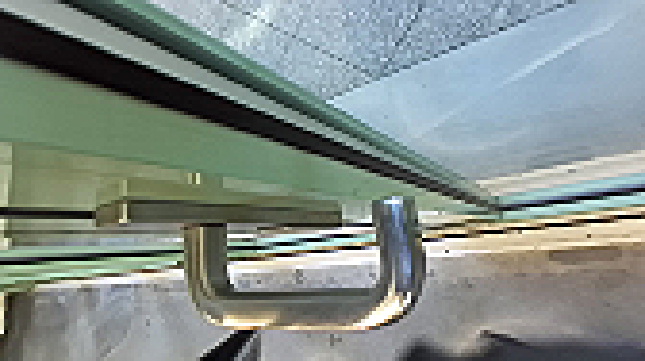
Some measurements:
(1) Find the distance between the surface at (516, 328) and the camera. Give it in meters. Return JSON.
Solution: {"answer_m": 1.023}
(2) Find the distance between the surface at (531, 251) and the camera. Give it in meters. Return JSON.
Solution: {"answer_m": 1.025}
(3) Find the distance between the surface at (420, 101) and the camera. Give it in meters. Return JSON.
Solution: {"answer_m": 1.189}
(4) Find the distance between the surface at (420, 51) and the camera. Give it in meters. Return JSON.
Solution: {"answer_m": 1.198}
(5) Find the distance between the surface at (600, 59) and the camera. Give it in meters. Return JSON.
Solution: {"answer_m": 0.925}
